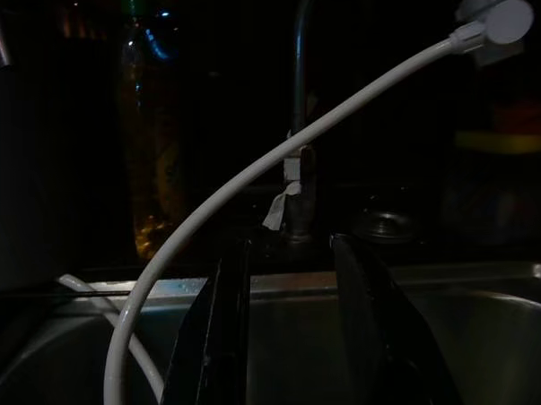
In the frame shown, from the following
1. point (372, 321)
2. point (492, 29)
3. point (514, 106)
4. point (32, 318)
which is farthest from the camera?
point (514, 106)

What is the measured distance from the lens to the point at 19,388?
28.5 cm

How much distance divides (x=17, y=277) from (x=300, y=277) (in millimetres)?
269

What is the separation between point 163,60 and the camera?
0.363 metres

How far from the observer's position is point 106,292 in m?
0.343

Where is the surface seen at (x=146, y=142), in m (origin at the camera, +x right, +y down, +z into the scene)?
(-0.129, -0.062, 0.369)

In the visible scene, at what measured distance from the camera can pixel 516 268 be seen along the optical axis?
1.206 feet

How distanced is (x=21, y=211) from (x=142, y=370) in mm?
182

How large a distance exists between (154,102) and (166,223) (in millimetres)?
133

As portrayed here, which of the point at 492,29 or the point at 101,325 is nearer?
the point at 492,29

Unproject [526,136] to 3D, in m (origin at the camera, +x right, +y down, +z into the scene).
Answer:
(0.272, -0.070, 0.380)

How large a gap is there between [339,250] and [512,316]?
31.8cm

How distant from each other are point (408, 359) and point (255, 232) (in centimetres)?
37.1

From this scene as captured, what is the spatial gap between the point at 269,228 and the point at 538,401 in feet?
0.945

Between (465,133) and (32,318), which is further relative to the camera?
(465,133)

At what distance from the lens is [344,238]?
0.337 feet

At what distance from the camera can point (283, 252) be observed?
395 millimetres

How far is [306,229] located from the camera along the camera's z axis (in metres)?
0.412

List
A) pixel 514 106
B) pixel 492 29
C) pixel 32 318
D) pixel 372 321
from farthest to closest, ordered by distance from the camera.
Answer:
pixel 514 106, pixel 32 318, pixel 492 29, pixel 372 321

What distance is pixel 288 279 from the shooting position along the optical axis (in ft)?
1.171

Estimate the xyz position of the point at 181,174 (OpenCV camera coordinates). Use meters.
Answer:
(-0.100, -0.032, 0.401)

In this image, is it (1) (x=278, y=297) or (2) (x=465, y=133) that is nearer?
(1) (x=278, y=297)

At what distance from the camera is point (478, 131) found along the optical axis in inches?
16.42
